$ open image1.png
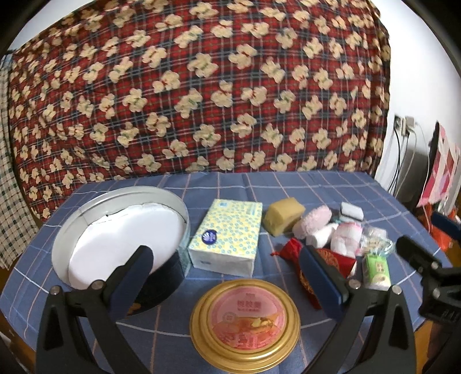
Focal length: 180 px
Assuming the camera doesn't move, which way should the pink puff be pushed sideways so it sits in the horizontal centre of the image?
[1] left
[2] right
[1] left
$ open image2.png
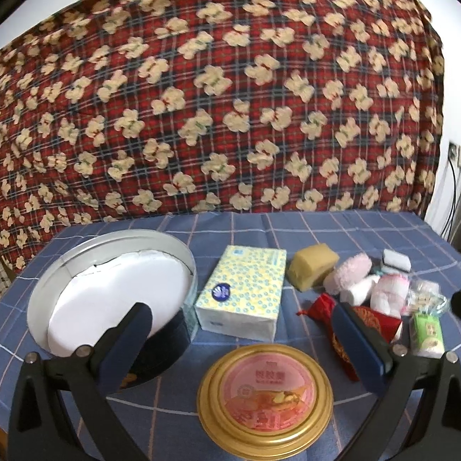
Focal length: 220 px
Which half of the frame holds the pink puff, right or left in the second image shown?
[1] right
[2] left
[1] right
